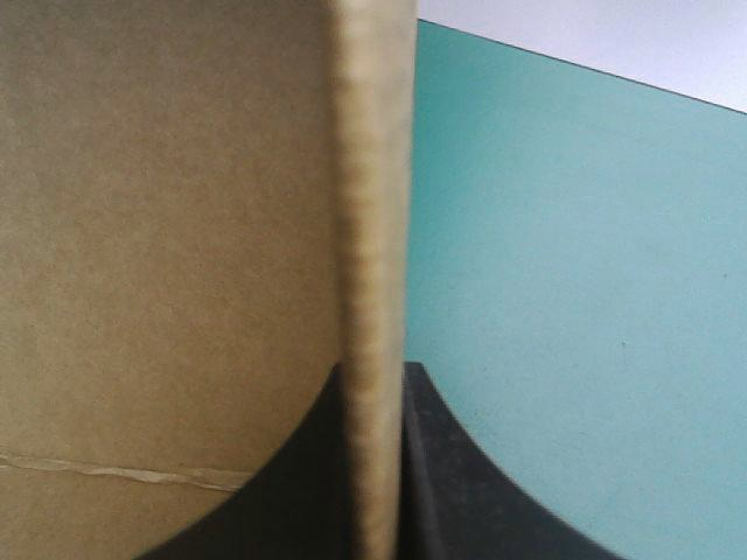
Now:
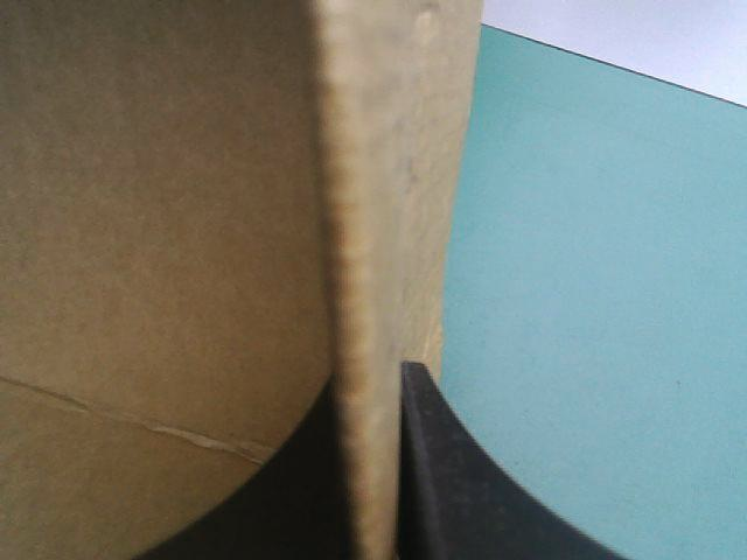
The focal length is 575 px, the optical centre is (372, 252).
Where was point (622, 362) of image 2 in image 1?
[558, 317]
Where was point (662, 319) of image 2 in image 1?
[595, 279]
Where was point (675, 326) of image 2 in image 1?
[606, 284]
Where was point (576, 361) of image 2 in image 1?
[517, 318]
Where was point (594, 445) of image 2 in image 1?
[532, 389]
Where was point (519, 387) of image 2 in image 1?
[468, 342]
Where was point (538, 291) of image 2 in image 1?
[486, 259]
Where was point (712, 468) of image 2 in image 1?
[636, 406]
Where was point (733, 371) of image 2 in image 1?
[657, 322]
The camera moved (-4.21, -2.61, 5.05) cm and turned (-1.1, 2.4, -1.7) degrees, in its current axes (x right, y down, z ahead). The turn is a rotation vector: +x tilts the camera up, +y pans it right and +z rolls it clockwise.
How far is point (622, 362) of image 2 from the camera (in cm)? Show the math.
Same point in image 1: (558, 317)
Lens distortion: small
With the camera's turn undone = (558, 317) rotated by (1.1, -2.4, 1.7) degrees = (530, 310)
Shift in x = 530 - 622 = -92 px
Pixels from centre = 530 - 372 = 158 px
Depth = (focal length · move right - pixels from centre · move ahead) / shift = (575 · (-4.21) - 158 · 5.05) / (-92) = (-2420.75 - 797.9) / (-92) = -3218.65 / (-92) = 35.0 cm
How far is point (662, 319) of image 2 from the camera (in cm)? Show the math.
Same point in image 1: (595, 279)
Lens distortion: small
With the camera's turn undone = (595, 279) rotated by (1.1, -2.4, 1.7) degrees = (567, 274)
Shift in x = 567 - 662 = -95 px
Pixels from centre = 567 - 372 = 195 px
Depth = (focal length · move right - pixels from centre · move ahead) / shift = (575 · (-4.21) - 195 · 5.05) / (-95) = (-2420.75 - 984.75) / (-95) = -3405.5 / (-95) = 35.8 cm
